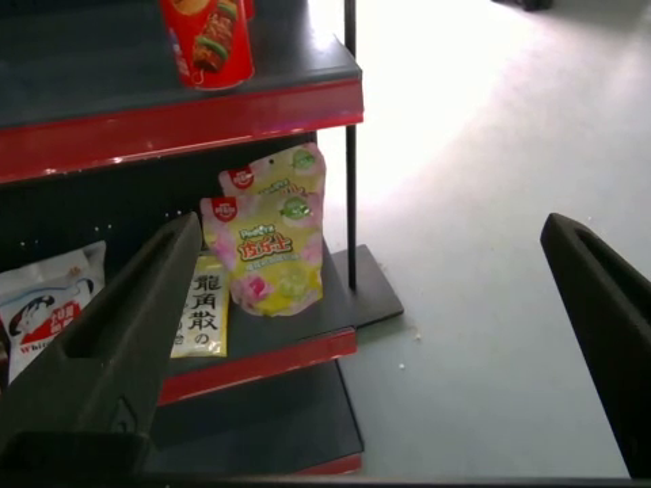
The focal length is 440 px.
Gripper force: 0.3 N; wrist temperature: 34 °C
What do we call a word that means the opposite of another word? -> An antonym
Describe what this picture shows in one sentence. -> Between the dark fingers of a gripper, a black shelf unit with red edges holds several colourful snack packages beside a pale grey floor.
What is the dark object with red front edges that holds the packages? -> It is a shelf unit.
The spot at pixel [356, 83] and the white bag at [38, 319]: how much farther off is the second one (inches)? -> 11.1
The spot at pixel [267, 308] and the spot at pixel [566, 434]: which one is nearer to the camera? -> spot at pixel [267, 308]
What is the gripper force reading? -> 0.3 N
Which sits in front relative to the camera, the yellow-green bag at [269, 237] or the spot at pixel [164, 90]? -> spot at pixel [164, 90]
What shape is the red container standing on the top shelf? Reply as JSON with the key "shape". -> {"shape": "cylinder"}
